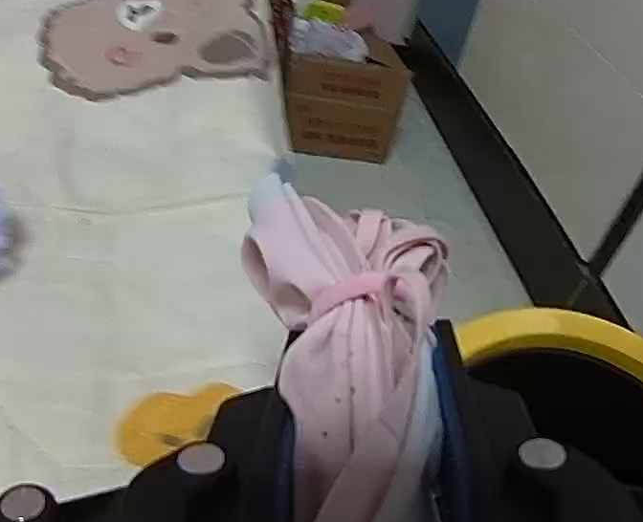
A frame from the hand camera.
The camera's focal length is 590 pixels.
Q1. I need the actual distance from the surface at x=304, y=93 to the surface at x=367, y=151, not the on-screen one. (Unit: m) Round it.
A1. Approximately 0.2 m.

Q2. Can you see whether the surface at x=115, y=329 or the surface at x=190, y=4 is farther from the camera?
A2. The surface at x=190, y=4.

Q3. Work out how far the surface at x=304, y=93 is from the camera's viewpoint. (Unit: m) Round it.
A3. Approximately 1.3 m.

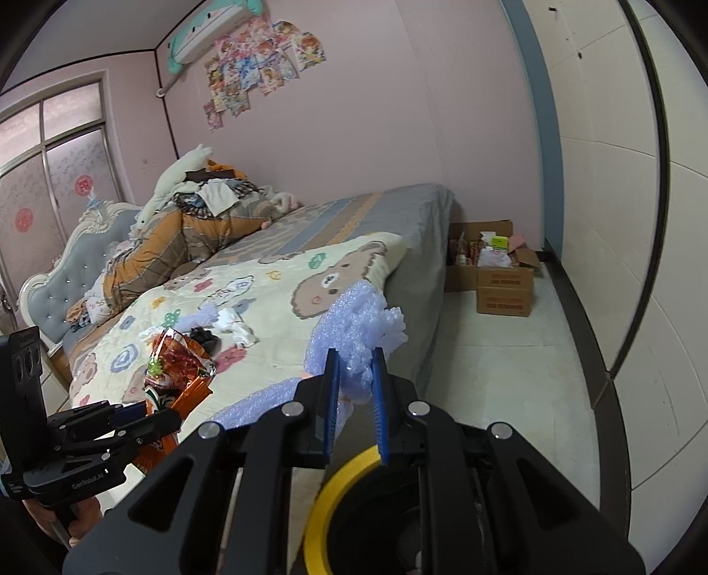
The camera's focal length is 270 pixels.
Q4. I need the actual distance from the surface at x=387, y=316 to the surface at x=467, y=355, not the on-screen one. (Unit: m) Round it.
A4. Approximately 1.1 m.

Q5. Can you see whether the surface at x=467, y=355 or the surface at x=199, y=363 is farther from the camera?
A5. The surface at x=467, y=355.

Q6. Work out how far the surface at x=297, y=259 is from the camera's viewpoint. (Unit: m) Round it.
A6. Approximately 0.8 m.

